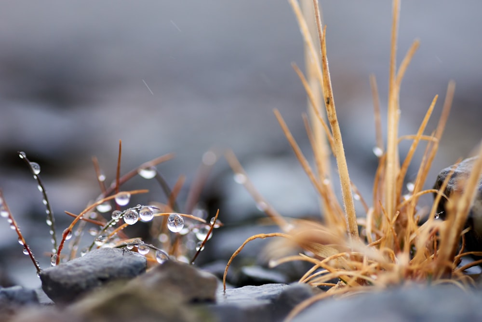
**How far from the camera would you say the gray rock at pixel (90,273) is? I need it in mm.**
113

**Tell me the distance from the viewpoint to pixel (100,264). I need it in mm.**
116

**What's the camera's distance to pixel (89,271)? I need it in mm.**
114

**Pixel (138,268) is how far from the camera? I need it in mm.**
118

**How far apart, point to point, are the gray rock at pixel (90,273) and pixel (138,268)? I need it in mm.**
11

